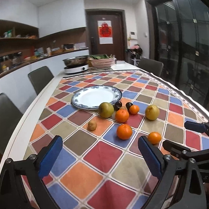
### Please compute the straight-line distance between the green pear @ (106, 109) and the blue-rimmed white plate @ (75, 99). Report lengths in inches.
7 in

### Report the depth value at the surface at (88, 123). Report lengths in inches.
11 in

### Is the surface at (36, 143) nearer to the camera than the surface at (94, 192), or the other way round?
the surface at (94, 192)

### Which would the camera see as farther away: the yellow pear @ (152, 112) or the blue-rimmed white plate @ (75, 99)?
the blue-rimmed white plate

